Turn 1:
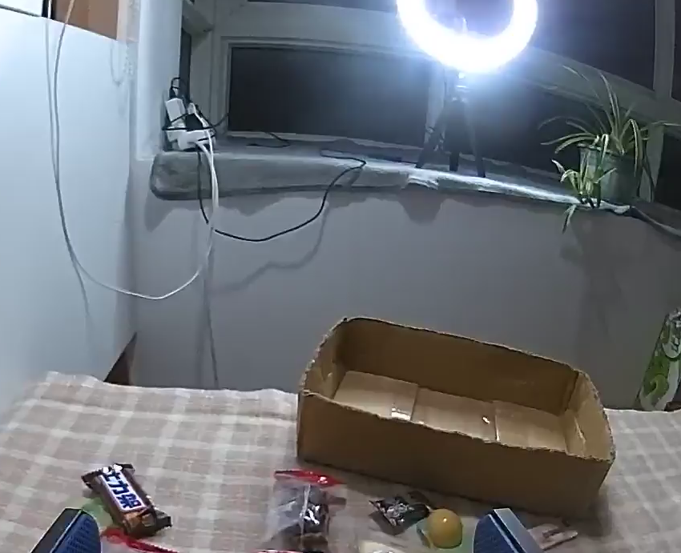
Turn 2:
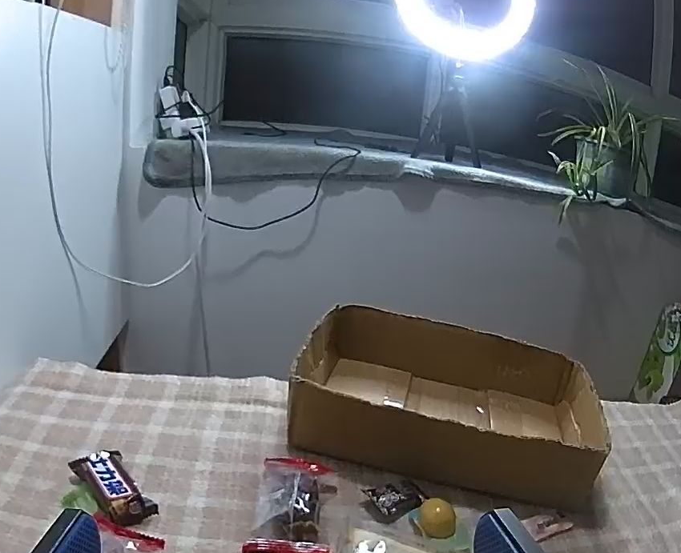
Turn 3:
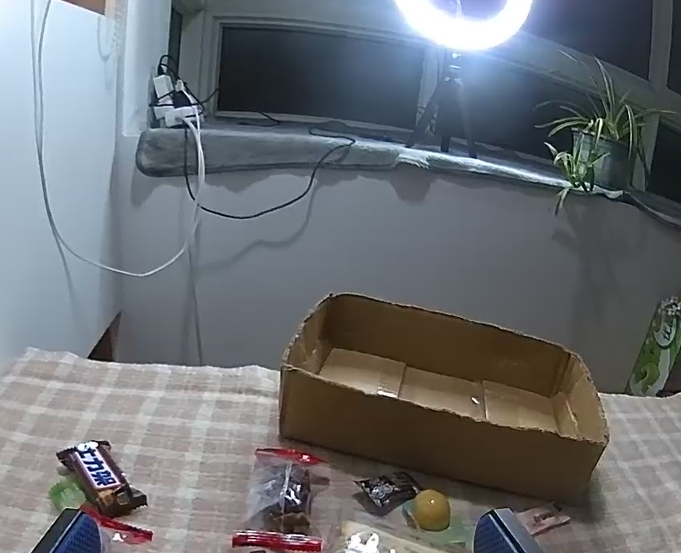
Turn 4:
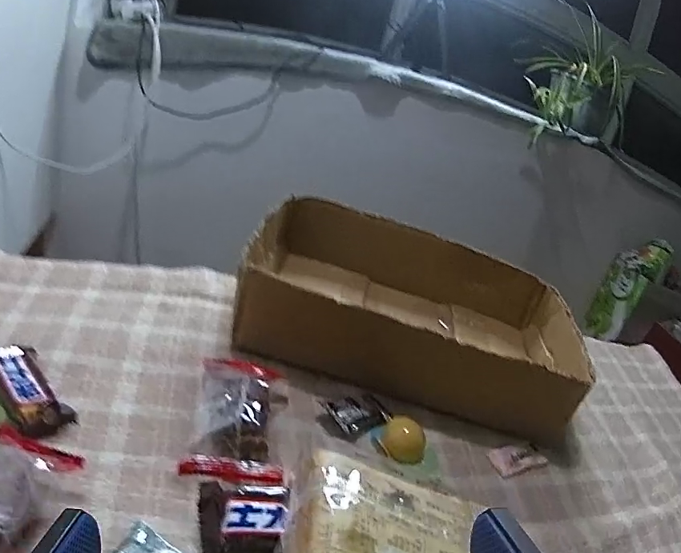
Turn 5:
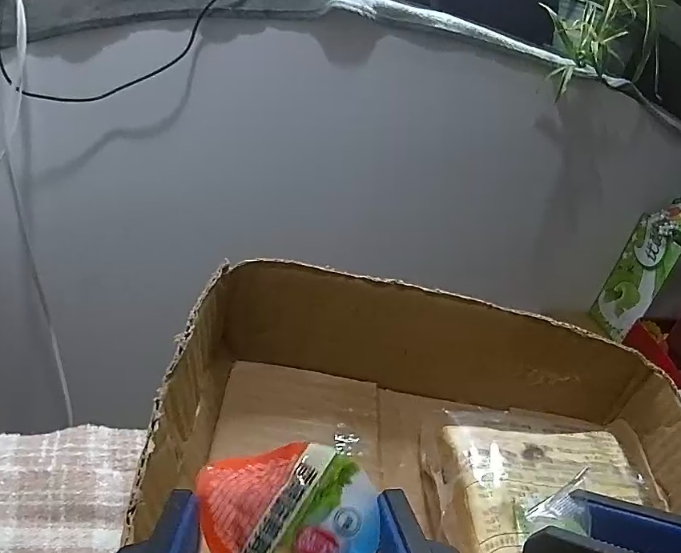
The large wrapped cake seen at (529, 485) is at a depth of 7.2 inches.
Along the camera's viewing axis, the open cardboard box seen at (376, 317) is 9.7 inches out.
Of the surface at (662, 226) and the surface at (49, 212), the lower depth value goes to the surface at (49, 212).
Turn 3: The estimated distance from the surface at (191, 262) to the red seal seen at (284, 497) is 24.4 inches.
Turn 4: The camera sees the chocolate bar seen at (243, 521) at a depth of 7.7 inches.
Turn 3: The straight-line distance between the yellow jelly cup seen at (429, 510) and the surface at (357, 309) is 9.4 inches.
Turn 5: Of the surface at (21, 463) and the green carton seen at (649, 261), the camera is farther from the green carton seen at (649, 261).
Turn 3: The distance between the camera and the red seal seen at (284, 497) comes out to 11.1 inches.
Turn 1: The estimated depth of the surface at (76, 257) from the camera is 22.5 inches.
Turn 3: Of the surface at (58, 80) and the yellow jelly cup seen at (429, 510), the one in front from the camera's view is the yellow jelly cup seen at (429, 510).
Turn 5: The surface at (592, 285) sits 34.9 inches from the camera.
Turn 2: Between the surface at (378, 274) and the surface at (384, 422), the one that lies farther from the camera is the surface at (378, 274).
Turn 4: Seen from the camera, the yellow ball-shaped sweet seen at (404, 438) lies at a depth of 11.1 inches.
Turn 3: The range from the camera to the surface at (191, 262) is 32.9 inches.
